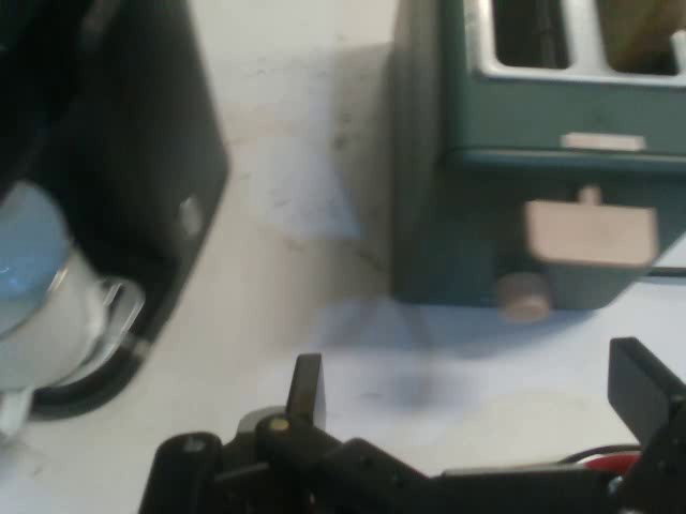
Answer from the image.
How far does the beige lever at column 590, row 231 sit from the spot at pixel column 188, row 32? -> 20.3 cm
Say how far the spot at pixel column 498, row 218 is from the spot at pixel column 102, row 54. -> 17.7 cm
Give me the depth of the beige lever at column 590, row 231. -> 26.6 cm
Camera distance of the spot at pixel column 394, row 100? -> 43.7 cm
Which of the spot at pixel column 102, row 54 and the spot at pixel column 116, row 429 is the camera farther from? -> the spot at pixel column 116, row 429
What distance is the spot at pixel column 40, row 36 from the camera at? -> 20.4 cm
